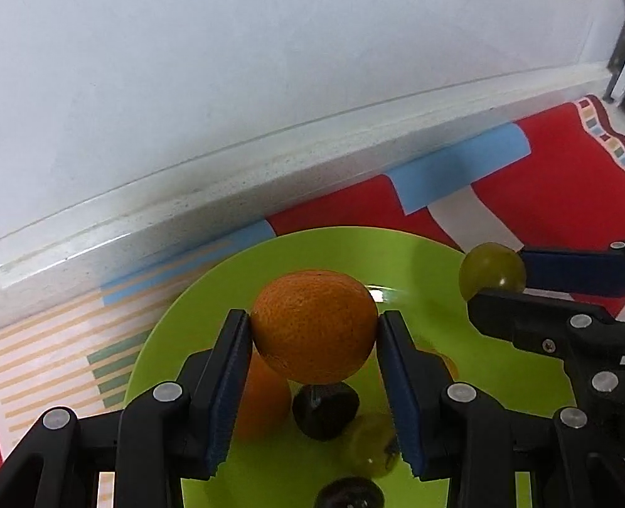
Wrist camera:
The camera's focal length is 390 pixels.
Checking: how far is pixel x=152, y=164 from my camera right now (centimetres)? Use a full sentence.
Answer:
Along the camera's viewing axis, pixel x=152, y=164 is 18 centimetres out.
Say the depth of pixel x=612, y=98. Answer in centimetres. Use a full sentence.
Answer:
The distance from the camera to pixel x=612, y=98 comes out to 39 centimetres.
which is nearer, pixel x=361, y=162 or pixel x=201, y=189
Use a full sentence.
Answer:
Weighing pixel x=361, y=162 against pixel x=201, y=189 for camera distance, the nearer is pixel x=201, y=189.
